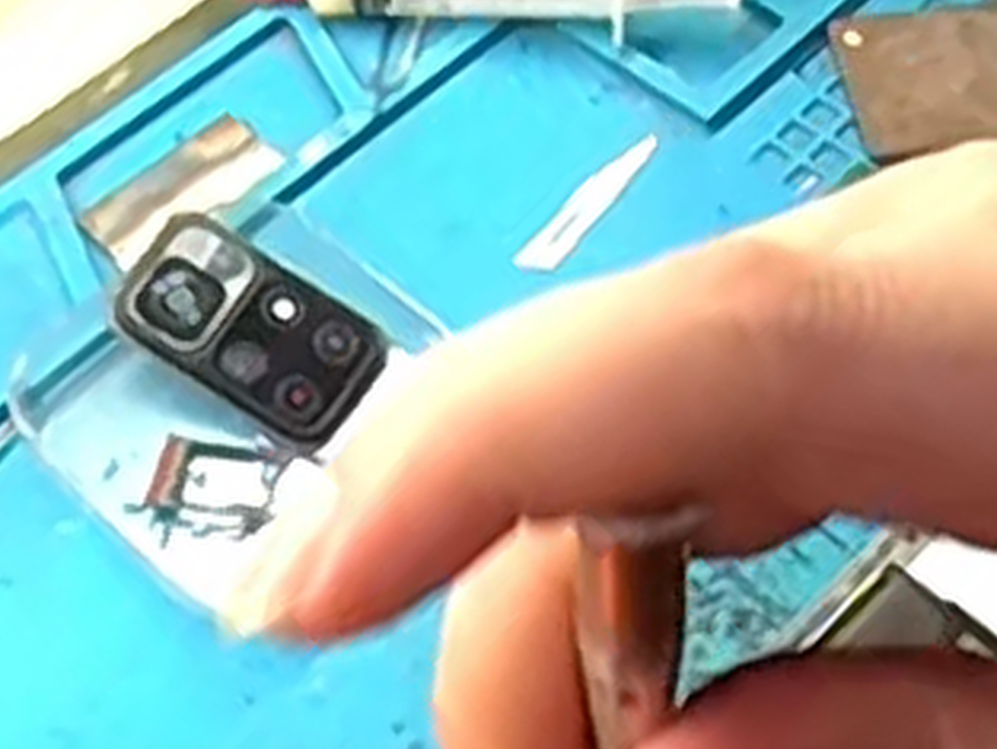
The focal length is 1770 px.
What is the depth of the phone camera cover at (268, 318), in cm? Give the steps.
Endpoints: (140, 258), (359, 403)
True size ≈ 4.6 cm
Size in the image = sqrt((359 - 140)^2 + (403 - 258)^2) = 263 px
Distance from the camera = focal length * true size / size in the image = 1770 * 4.6 / 263 = 31.0 cm
